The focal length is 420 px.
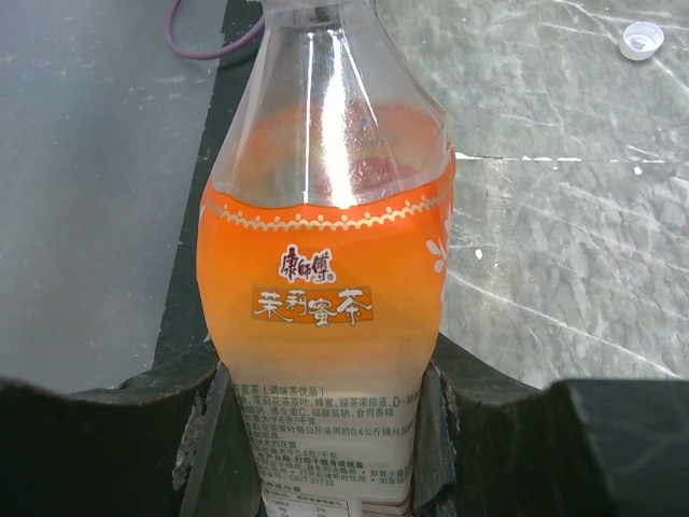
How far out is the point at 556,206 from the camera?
33.1cm

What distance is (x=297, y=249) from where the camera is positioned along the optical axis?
78 mm

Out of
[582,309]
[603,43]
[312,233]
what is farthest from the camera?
[603,43]

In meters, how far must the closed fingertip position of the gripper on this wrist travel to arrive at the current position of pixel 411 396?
0.067

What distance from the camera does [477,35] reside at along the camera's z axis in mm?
392

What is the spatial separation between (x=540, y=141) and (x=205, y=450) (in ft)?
1.160

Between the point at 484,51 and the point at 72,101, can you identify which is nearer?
the point at 484,51

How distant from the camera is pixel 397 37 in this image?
40.4cm

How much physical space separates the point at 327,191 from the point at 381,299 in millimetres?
23

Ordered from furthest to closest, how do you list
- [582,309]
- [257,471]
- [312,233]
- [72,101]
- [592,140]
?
[72,101], [592,140], [582,309], [257,471], [312,233]

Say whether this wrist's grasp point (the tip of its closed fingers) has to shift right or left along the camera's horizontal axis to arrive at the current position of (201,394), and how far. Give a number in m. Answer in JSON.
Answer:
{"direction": "left", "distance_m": 0.022}

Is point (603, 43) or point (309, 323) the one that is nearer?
point (309, 323)

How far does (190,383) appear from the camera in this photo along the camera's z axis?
75mm

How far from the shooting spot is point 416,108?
3.63 inches

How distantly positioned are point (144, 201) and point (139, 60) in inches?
6.64

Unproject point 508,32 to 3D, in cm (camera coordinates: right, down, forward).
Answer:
(14.4, -20.7, 38.7)

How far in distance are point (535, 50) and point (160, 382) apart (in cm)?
41.7

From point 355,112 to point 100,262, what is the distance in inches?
14.41

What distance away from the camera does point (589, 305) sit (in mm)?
305

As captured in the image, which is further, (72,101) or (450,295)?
(72,101)

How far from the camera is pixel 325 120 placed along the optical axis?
0.085 meters

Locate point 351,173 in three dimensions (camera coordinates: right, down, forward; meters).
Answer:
(0.000, -0.016, 0.081)

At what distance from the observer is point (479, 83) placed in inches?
14.77

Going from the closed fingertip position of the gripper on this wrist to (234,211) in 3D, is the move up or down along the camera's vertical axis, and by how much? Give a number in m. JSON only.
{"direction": "up", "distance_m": 0.027}

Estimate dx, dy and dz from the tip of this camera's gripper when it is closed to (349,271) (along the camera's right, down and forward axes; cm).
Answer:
(0.5, -1.6, -7.2)

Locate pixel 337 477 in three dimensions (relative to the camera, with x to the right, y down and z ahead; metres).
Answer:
(-0.003, 0.051, 0.097)

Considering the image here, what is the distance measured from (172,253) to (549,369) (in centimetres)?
31.3
